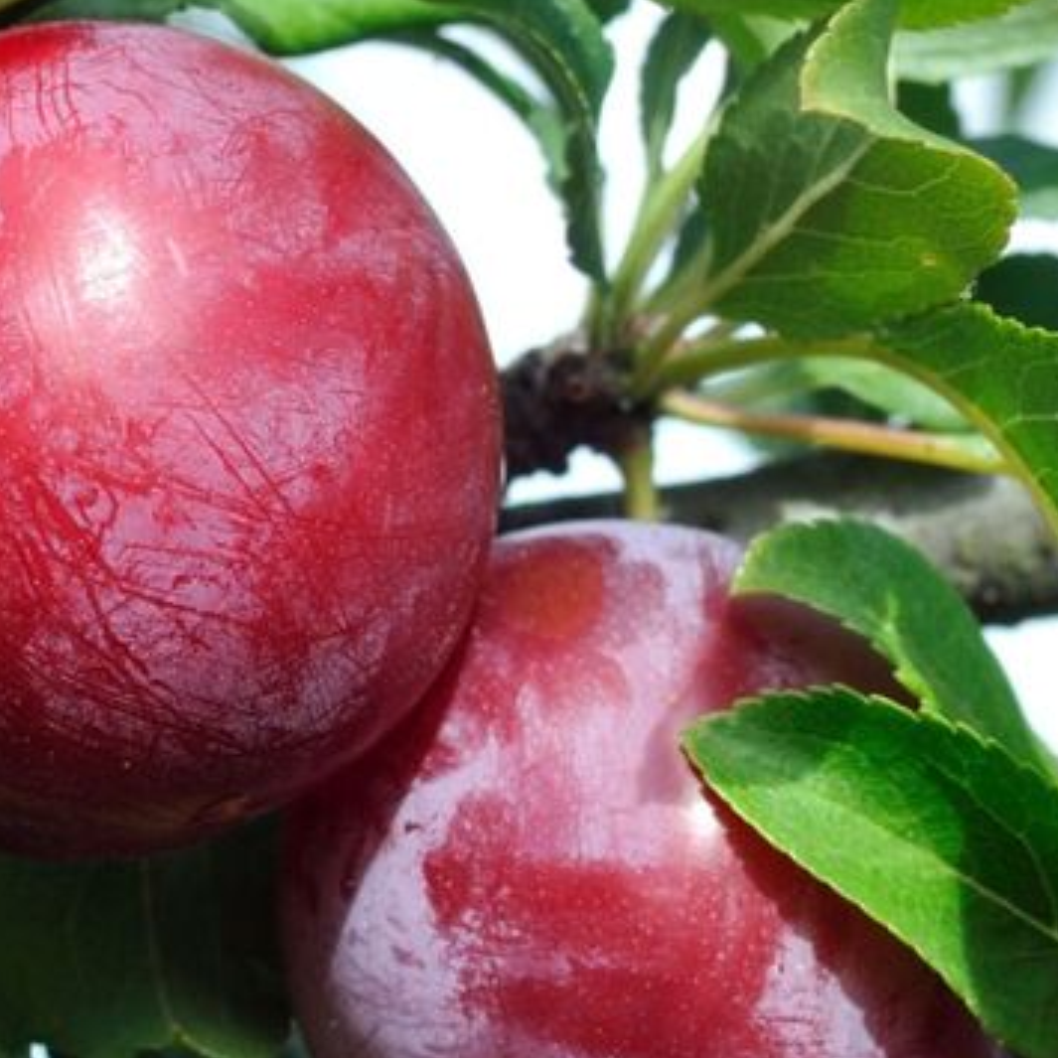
The depth at the branch at <892, 499> is 382 mm.
The depth of the leaf stem at <830, 433> exceeds that of the glossy plum at <111, 433> by 68 mm.
In the real scene, the leaf stem at <830, 433> and the glossy plum at <111, 433> are separated by 85 mm, point to point.
The camera sees pixel <195, 207> at a depth of 287 mm.
Pixel <135, 931> lies at roughly 326 mm from the camera.
Seen from the camera, pixel <126, 669> lies at a depth of 286 mm.
A straight line from the branch at <892, 499> to pixel <135, 931> would be 86 mm long.
From where the picture was taken, pixel <332, 245> is about 291 mm away.
